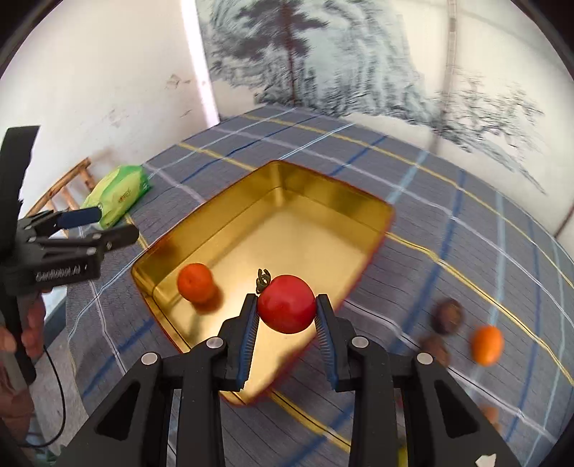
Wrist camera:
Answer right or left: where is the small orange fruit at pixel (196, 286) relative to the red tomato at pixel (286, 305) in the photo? left
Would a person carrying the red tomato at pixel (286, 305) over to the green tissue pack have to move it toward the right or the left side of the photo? left
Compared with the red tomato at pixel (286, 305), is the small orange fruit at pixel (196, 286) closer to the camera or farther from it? farther
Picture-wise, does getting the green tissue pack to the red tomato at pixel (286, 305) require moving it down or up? down
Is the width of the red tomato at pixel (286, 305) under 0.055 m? Yes.
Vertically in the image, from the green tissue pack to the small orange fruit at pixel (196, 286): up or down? down
